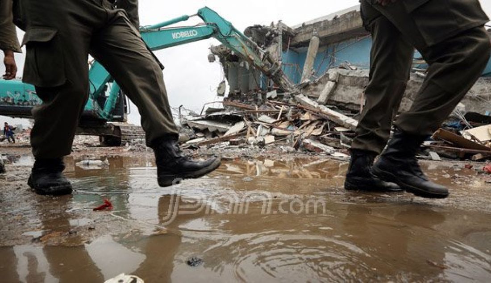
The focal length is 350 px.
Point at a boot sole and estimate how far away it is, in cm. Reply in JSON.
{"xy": [405, 185], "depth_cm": 137.2}
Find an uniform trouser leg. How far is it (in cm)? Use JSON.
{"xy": [135, 75], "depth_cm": 143.4}
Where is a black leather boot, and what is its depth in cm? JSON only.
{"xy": [406, 166], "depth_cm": 139.0}
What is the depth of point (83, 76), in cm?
138.9
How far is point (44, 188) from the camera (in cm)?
142.9
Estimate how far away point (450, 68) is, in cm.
126.6
